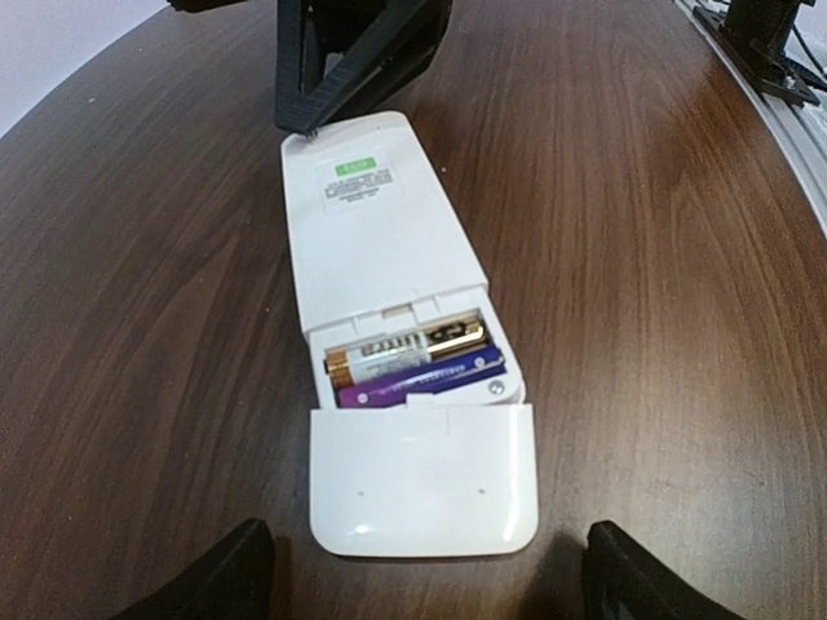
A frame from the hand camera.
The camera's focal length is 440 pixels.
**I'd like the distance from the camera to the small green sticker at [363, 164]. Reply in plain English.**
Seen from the camera, the small green sticker at [363, 164] lies at a depth of 151 mm.

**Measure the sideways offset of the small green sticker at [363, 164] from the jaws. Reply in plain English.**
The arm's lateral step to align the jaws with the small green sticker at [363, 164] is 24 mm to the left.

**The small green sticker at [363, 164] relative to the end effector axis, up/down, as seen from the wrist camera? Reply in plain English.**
On the wrist cam picture, the small green sticker at [363, 164] is away from where the fingers aim, vertically, by 77 mm up.

